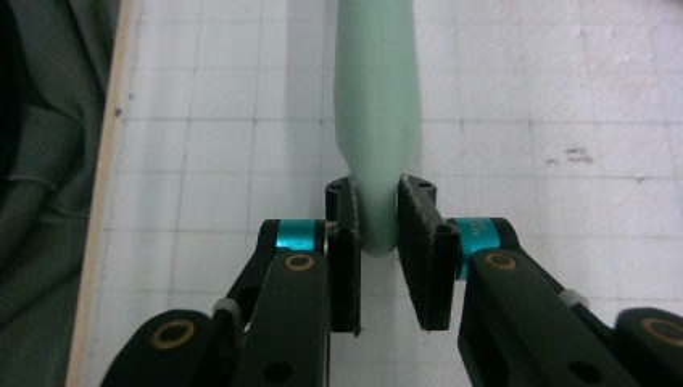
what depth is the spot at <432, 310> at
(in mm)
In camera coordinates, the spot at <432, 310> has a depth of 72 millimetres.
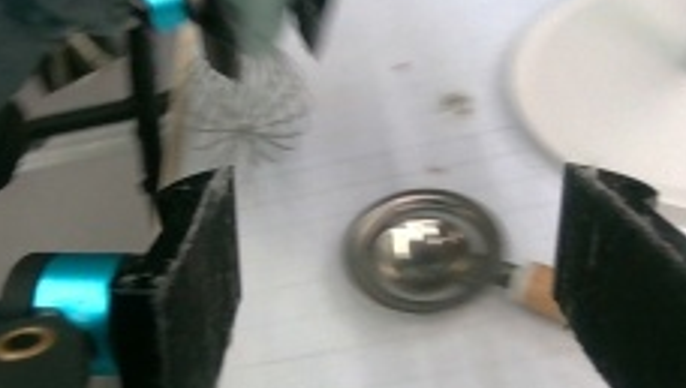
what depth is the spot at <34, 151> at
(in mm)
In camera coordinates, the spot at <34, 151> has a depth of 1548 millimetres.
